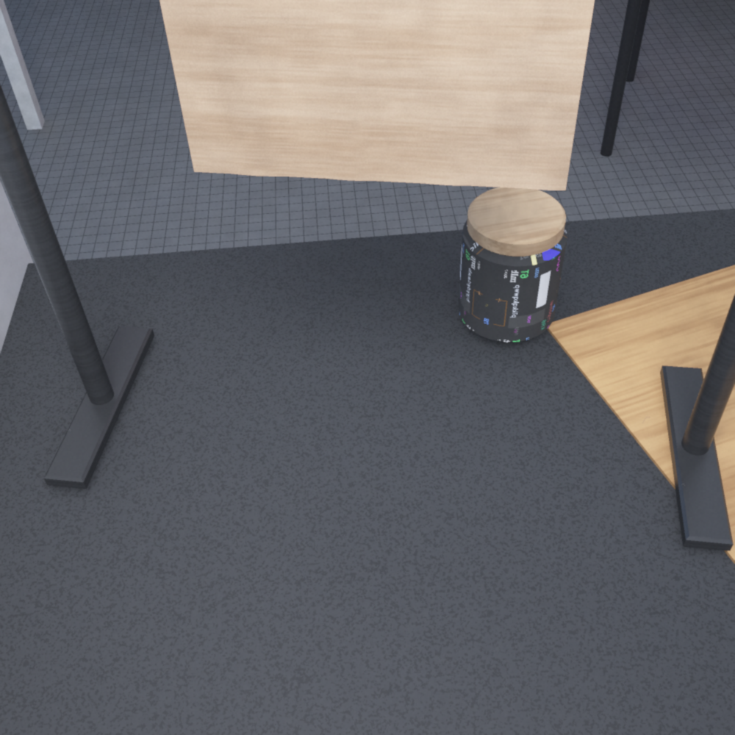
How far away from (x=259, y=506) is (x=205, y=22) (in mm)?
327

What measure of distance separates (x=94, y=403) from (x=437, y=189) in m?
1.454

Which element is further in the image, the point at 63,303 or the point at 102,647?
the point at 63,303

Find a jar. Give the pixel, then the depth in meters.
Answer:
(511, 263), 0.646 meters

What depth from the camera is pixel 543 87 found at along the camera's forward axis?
422 mm

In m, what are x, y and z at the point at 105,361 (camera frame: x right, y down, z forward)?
(-0.212, -0.004, 0.694)

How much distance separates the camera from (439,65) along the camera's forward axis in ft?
1.383

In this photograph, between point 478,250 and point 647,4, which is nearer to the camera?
point 478,250

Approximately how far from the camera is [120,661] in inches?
20.96

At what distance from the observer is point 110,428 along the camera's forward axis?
653 millimetres

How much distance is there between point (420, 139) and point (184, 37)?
5.10 inches

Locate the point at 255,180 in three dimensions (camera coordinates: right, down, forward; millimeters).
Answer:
(-267, -446, 2048)

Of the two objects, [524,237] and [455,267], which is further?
[455,267]

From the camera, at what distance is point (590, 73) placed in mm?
2352

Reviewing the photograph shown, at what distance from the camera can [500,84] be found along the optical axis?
0.424 m

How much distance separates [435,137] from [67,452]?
36.2cm

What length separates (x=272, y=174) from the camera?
48.0cm

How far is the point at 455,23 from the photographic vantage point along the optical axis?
1.331 ft
